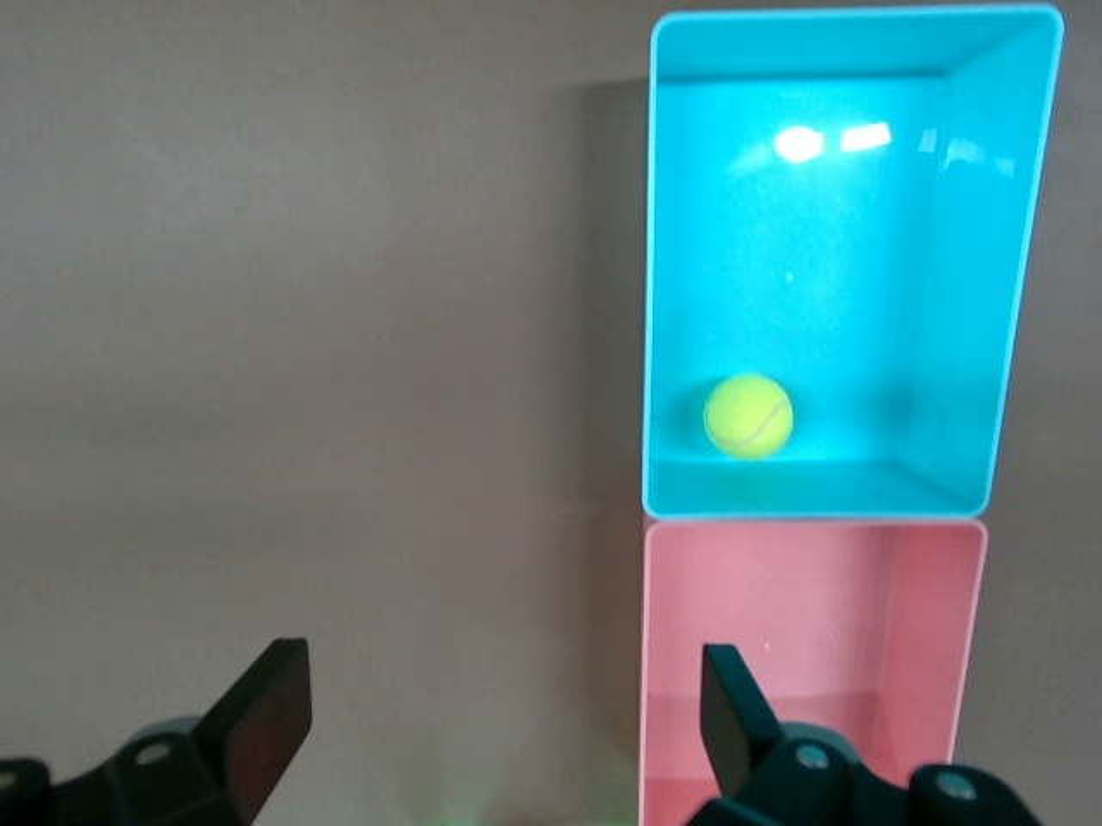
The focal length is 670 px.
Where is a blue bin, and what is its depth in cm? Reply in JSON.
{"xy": [848, 154], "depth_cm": 49.6}
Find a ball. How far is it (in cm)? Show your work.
Location: (748, 412)
Edge pixels: (705, 416), (792, 416)
Size in the image = 792 - 705 = 87 px
Actual size ~ 6.4 cm
Depth = focal length * actual size / size in the image = 670 * 6.4 / 87 = 49.3 cm
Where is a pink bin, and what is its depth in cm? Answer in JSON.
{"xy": [848, 618], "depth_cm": 58.8}
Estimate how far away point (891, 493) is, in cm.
49.5
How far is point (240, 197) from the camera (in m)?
0.513
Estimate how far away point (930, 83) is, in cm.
48.1
